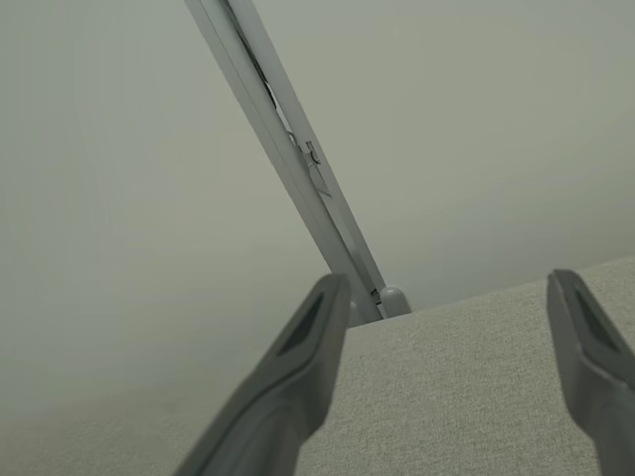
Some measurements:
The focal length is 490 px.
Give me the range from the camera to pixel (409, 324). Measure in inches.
19.0 in

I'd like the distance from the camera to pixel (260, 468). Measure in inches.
2.8 in

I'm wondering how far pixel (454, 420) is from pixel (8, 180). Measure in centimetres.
81.0 cm

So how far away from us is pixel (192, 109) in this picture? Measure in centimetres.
73.5 cm

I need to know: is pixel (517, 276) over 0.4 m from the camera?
yes

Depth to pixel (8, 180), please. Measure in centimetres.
87.7 cm

